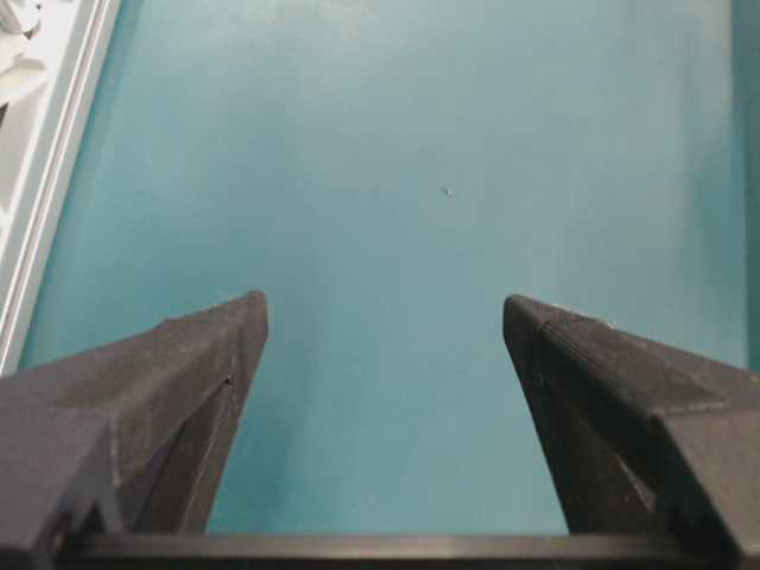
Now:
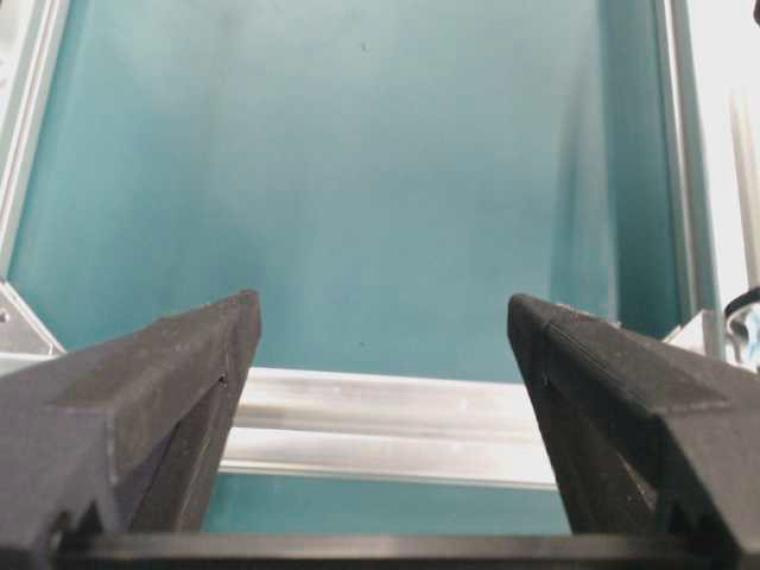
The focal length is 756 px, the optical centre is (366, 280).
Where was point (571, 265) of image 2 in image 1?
hidden
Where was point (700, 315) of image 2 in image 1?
out of view
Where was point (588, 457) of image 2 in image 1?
on the gripper
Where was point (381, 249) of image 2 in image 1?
[454, 465]
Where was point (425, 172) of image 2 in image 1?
hidden
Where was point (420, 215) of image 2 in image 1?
[505, 421]
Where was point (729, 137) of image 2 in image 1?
out of view
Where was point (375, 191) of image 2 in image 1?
[450, 386]
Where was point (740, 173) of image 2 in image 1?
out of view
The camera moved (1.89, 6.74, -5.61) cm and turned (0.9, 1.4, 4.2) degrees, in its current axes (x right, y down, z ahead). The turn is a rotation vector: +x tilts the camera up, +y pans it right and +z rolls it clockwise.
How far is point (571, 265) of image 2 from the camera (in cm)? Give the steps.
Match in image 1: hidden, so can't triangulate
Depth by eye: about 28.0 cm
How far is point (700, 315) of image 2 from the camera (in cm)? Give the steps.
Match in image 1: out of view, so can't triangulate
Depth by eye: about 24.8 cm
